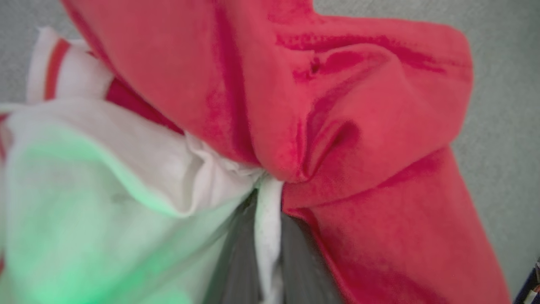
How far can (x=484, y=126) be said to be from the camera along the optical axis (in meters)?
0.119

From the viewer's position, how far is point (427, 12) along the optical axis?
0.112 m

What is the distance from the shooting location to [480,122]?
0.388 ft

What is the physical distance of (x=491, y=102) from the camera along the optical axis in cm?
12.0

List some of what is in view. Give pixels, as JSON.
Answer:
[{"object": "crumpled garment", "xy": [345, 109]}]

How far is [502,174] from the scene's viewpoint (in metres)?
0.122
